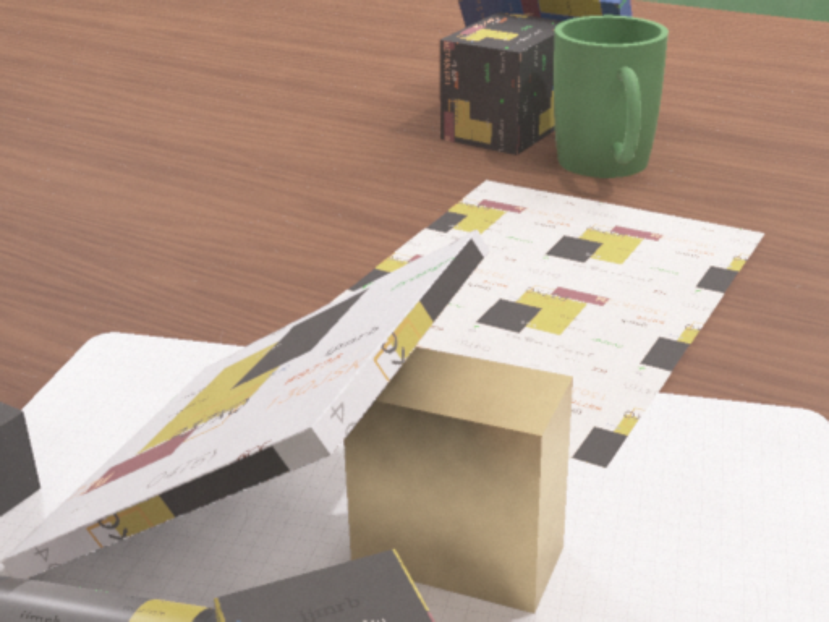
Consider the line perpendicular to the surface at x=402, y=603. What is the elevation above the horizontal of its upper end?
90 deg.
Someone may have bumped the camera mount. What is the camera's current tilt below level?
29 deg.
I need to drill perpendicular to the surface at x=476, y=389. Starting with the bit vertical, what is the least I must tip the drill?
0 deg.
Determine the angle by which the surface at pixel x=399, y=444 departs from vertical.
0 deg.
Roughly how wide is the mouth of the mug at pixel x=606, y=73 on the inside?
7.4 centimeters.
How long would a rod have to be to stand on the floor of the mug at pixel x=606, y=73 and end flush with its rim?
9.9 centimeters.
